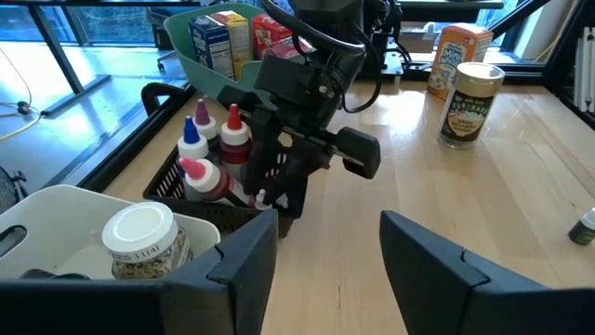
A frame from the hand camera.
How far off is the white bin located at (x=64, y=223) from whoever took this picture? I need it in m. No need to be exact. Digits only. 0.29
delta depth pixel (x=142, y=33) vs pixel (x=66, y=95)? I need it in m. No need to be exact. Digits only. 0.79
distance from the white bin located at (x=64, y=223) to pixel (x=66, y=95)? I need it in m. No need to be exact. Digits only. 2.96
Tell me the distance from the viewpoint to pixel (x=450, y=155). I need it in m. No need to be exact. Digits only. 0.44
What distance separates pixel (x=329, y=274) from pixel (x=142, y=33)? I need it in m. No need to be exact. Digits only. 3.91
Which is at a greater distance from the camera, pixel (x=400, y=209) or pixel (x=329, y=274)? pixel (x=400, y=209)
